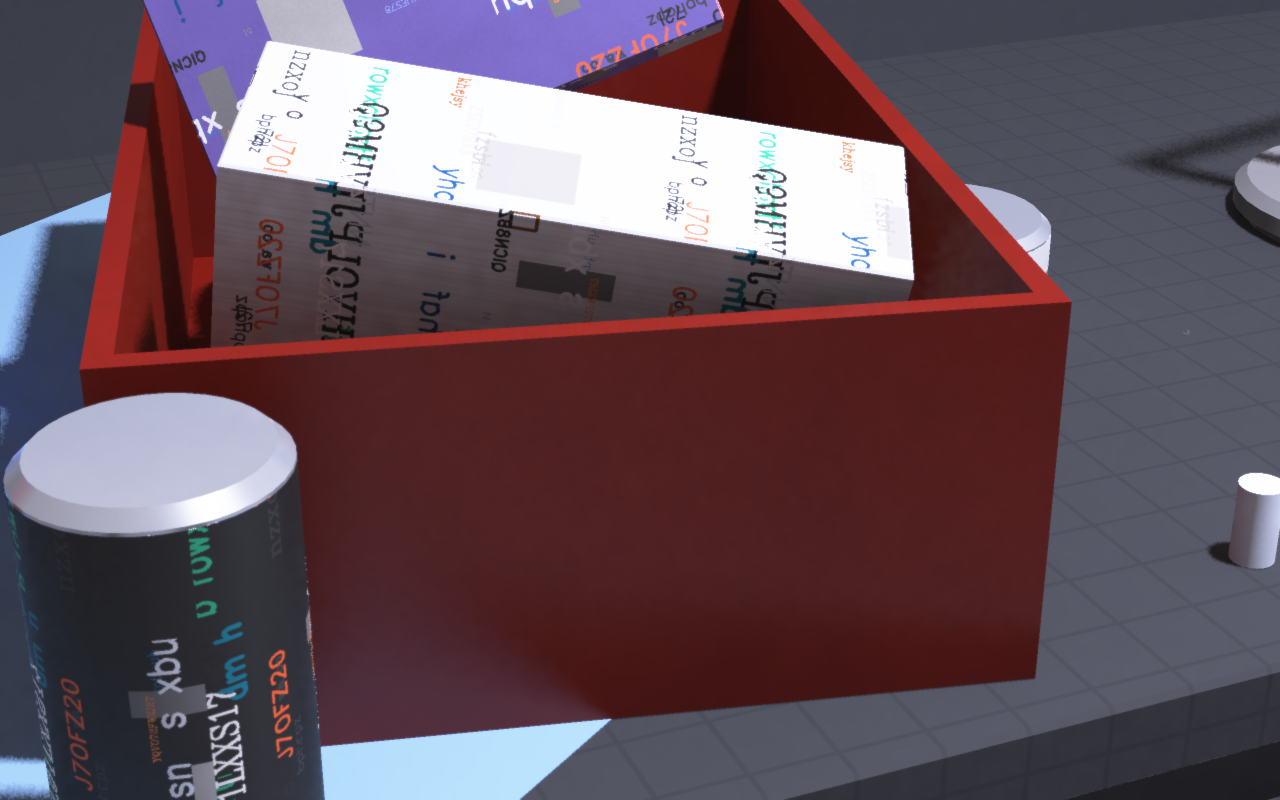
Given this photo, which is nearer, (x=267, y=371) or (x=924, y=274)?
(x=267, y=371)

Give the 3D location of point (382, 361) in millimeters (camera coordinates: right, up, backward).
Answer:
(-66, 10, -533)

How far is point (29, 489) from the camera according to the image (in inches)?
18.13

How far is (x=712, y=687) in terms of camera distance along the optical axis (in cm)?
59.4

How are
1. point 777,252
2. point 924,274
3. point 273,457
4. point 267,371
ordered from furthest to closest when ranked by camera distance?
1. point 924,274
2. point 777,252
3. point 267,371
4. point 273,457

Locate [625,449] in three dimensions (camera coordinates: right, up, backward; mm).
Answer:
(-4, -13, -556)

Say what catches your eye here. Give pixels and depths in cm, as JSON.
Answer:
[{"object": "cap", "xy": [1256, 521], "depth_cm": 66.1}]

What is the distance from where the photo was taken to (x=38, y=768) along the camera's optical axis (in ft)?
1.874

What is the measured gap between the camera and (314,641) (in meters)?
0.565

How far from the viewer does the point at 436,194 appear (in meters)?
0.562

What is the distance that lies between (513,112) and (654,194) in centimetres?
5.3

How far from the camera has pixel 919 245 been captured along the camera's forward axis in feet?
2.194

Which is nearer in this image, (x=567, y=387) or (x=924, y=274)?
(x=567, y=387)

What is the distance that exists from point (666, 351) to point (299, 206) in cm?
10.9

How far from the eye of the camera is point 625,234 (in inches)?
22.19

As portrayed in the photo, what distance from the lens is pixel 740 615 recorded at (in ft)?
1.918

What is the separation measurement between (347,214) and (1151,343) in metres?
0.388

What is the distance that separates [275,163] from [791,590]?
0.606ft
